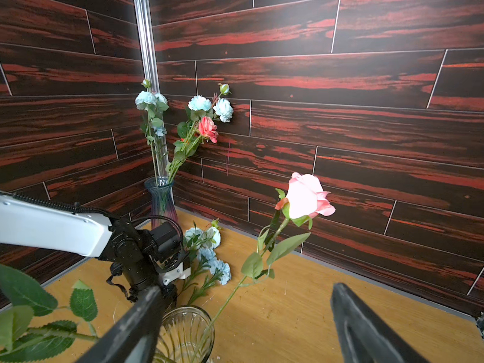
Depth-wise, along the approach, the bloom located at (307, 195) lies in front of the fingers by 15.5 cm.
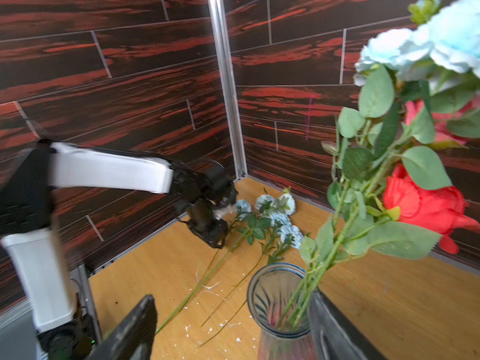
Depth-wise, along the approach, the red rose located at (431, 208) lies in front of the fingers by 10.1 cm.
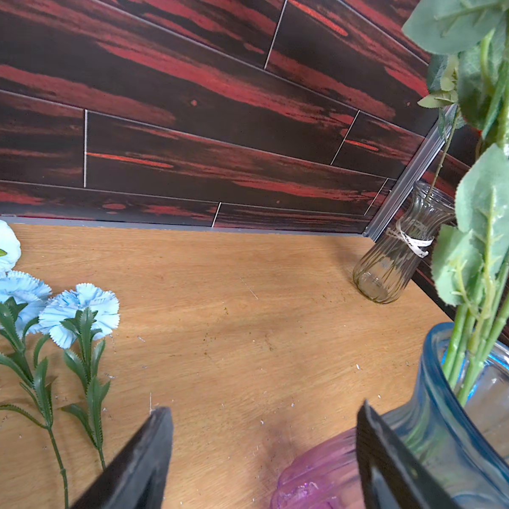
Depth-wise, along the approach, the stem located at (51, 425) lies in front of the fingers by 8.9 cm.
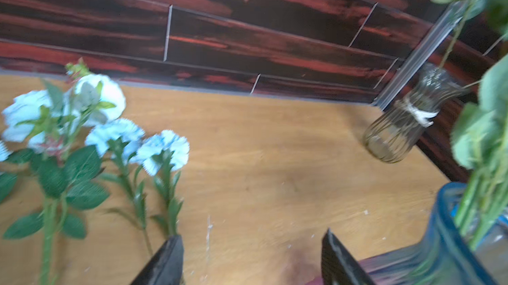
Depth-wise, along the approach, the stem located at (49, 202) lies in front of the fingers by 10.9 cm.
